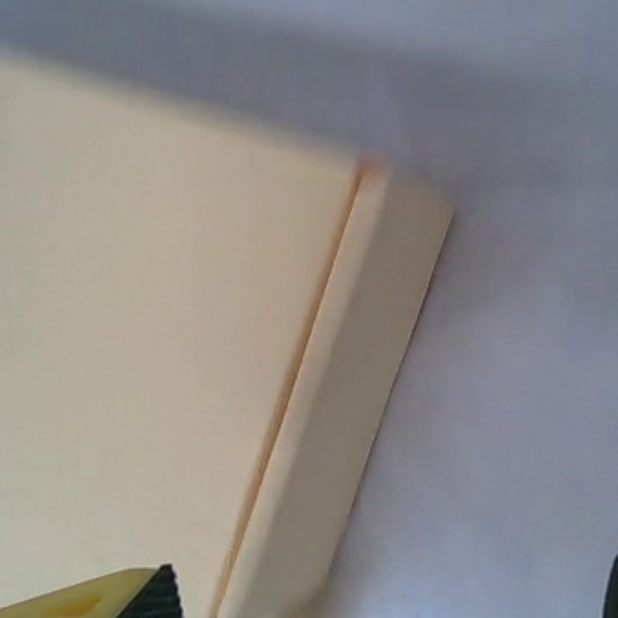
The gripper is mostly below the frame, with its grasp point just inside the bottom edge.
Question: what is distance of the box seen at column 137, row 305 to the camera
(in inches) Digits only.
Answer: 6.1

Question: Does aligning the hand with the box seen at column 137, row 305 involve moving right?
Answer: Nope

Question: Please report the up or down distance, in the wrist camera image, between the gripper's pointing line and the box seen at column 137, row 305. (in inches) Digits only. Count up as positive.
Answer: 0.4

